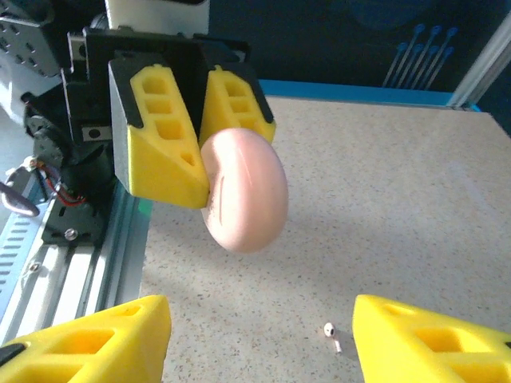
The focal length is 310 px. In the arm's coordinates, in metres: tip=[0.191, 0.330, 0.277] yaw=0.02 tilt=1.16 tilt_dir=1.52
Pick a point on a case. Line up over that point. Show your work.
Case: pixel (247, 191)
Where the gripper would land: below the picture
Error right in the picture ≈ -0.006 m
Error up in the picture ≈ 0.034 m
Picture right, in the arm's axes = (cos(yaw), sin(yaw)) = (cos(0.02), sin(0.02)) = (1.000, 0.020)
Picture up, in the arm's axes = (-sin(yaw), cos(yaw)) = (-0.020, 1.000)
Move = error right × picture right + error up × picture up = -0.006 × (1.000, 0.020) + 0.034 × (-0.020, 1.000) = (-0.007, 0.034) m
New position = tip + move = (0.191, 0.330) + (-0.007, 0.034) = (0.184, 0.364) m
Length of the move = √((-0.007)² + 0.034²) = 0.035 m
Lined up before moving (within 0.02 m)? 0.035 ≥ 0.02, so no
